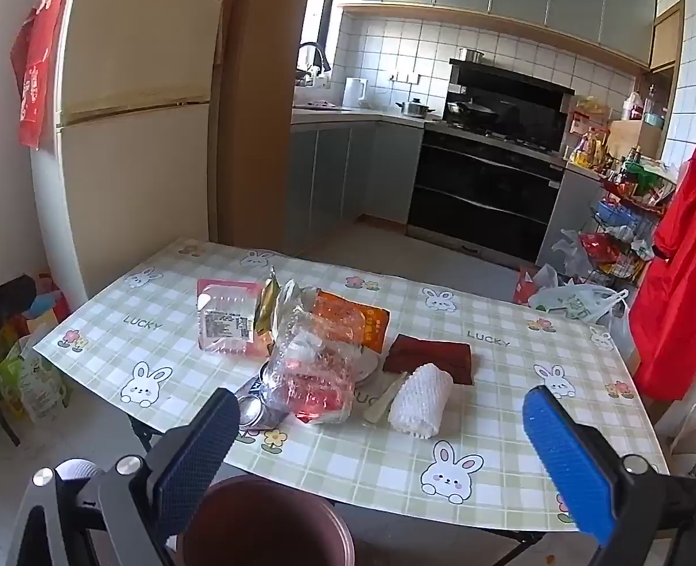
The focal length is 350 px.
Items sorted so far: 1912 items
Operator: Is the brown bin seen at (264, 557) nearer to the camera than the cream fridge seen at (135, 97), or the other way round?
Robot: the brown bin
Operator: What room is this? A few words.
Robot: A home kitchen
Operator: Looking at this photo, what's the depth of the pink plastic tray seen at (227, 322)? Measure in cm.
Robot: 52.6 centimeters
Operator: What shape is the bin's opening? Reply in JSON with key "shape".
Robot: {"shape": "round"}
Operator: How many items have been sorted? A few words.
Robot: 1912 items
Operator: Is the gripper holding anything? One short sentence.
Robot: The gripper is not holding anything.
